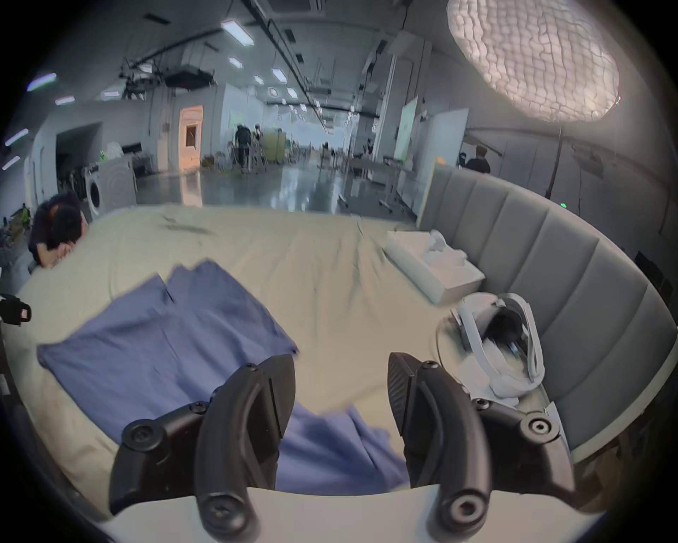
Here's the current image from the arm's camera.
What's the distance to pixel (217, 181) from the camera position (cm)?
363.1 centimeters.
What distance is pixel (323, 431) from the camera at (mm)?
204 millimeters.
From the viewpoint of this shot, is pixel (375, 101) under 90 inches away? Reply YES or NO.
NO.
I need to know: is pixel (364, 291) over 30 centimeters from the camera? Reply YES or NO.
YES.
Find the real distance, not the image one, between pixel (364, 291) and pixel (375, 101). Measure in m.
7.471 meters.
